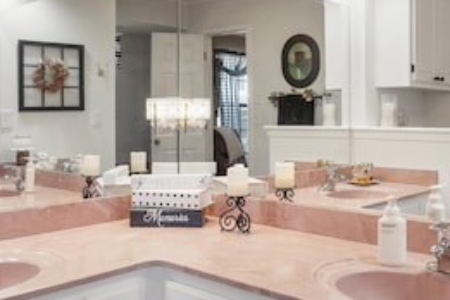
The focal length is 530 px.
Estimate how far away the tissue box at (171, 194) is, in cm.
210.2
